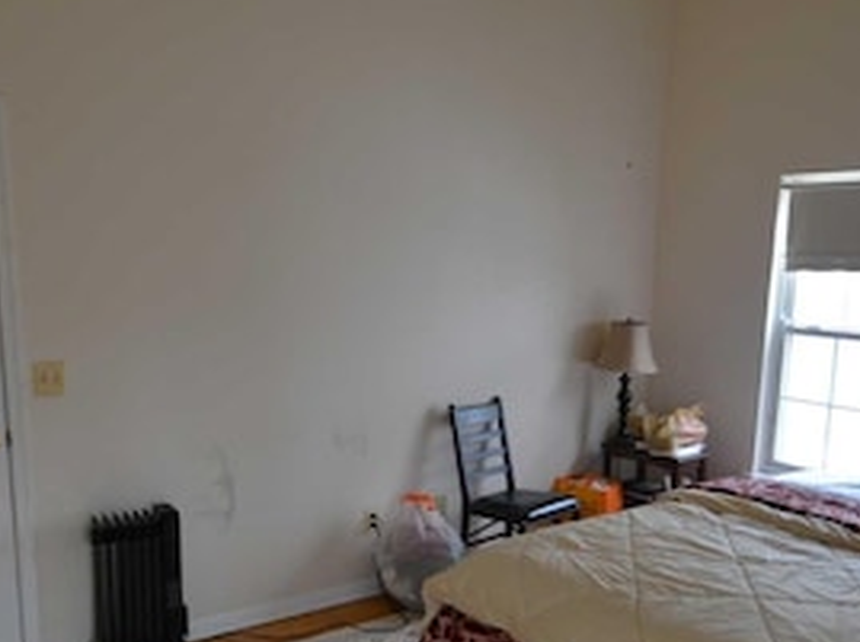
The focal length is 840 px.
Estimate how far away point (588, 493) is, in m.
4.287
